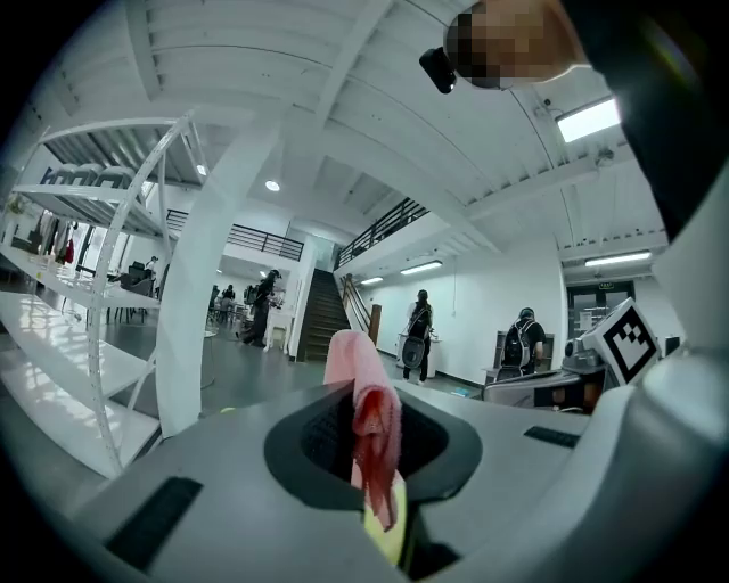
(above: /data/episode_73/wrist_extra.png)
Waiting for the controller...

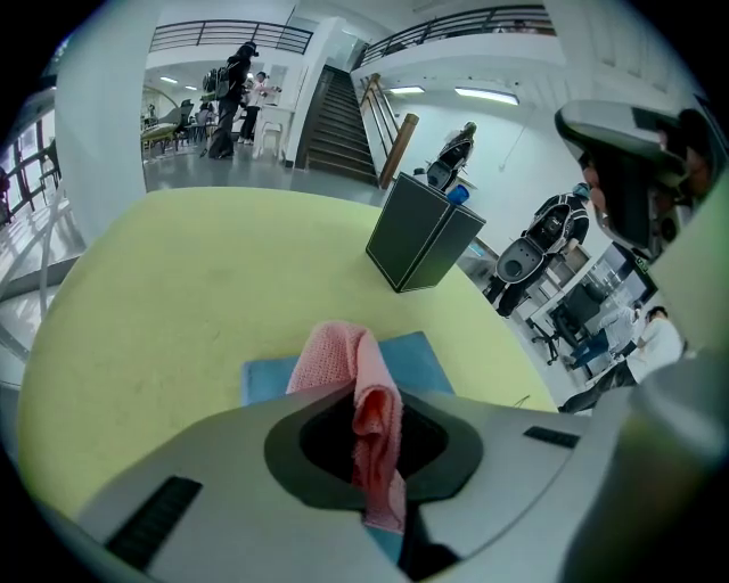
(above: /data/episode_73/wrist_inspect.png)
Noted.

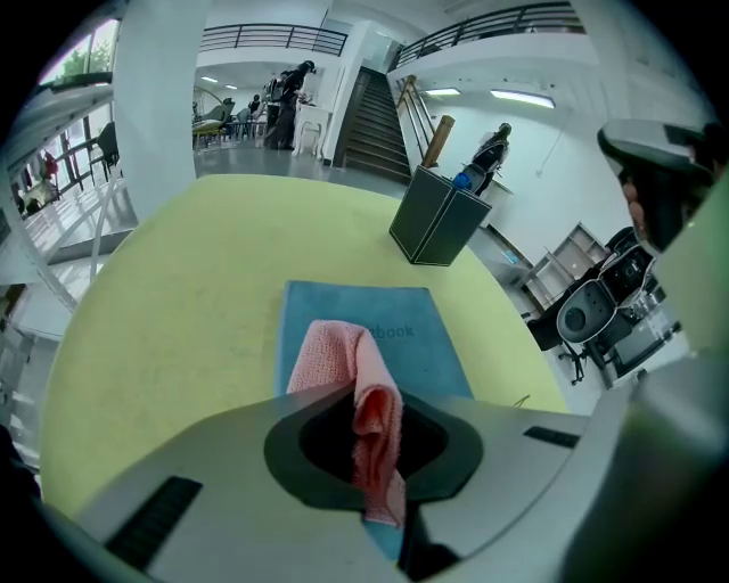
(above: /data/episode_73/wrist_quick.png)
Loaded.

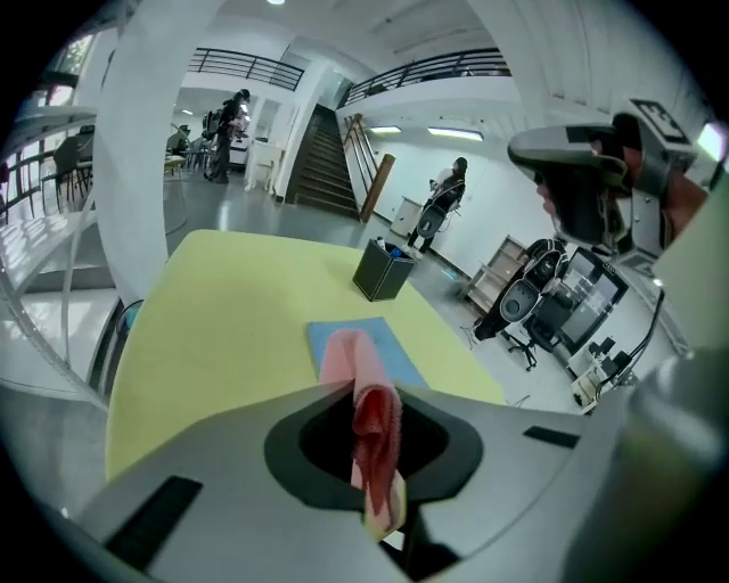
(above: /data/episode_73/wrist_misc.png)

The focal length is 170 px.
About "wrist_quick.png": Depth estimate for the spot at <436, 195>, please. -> Judging by eye, the spot at <436, 195> is 0.18 m from the camera.
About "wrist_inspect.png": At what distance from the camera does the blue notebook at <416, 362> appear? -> Relative to the camera, the blue notebook at <416, 362> sits at a depth of 0.13 m.
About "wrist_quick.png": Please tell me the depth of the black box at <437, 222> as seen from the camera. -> The depth of the black box at <437, 222> is 0.19 m.
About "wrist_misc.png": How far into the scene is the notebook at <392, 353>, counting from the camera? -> The depth of the notebook at <392, 353> is 0.28 m.
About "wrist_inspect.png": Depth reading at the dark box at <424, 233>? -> The z-distance from the camera to the dark box at <424, 233> is 0.16 m.
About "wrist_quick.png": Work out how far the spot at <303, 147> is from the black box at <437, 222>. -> Taking depth into account, the spot at <303, 147> and the black box at <437, 222> are 3.22 m apart.
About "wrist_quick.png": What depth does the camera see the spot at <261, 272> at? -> The range from the camera to the spot at <261, 272> is 0.15 m.
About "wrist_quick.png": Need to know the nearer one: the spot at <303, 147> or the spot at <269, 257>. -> Out of the spot at <303, 147> and the spot at <269, 257>, closest to the camera is the spot at <269, 257>.
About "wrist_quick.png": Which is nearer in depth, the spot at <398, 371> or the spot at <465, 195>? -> Depth-wise, of the spot at <398, 371> and the spot at <465, 195>, the nearer is the spot at <398, 371>.
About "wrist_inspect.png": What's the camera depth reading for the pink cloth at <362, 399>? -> Along the camera's viewing axis, the pink cloth at <362, 399> is 0.08 m out.
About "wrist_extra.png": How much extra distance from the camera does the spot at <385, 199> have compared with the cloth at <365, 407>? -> The range offset of the spot at <385, 199> beyond the cloth at <365, 407> is 4.94 m.
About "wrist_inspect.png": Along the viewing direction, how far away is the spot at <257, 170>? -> The distance from the camera to the spot at <257, 170> is 1.50 m.
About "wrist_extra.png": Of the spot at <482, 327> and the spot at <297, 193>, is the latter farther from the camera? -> yep
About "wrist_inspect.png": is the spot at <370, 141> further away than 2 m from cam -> yep
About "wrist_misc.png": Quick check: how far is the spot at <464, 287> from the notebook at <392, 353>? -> Measured in 3D, the distance from the spot at <464, 287> to the notebook at <392, 353> is 2.82 m.
